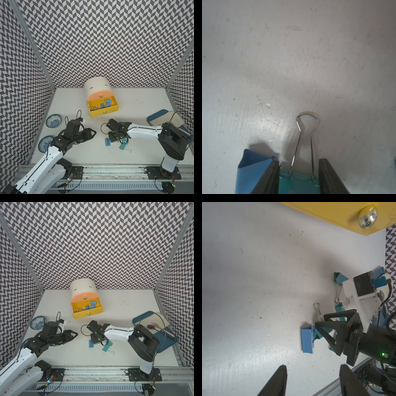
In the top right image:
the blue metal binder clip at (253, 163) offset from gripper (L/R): left 3.5 cm
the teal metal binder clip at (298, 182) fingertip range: 1.7 cm
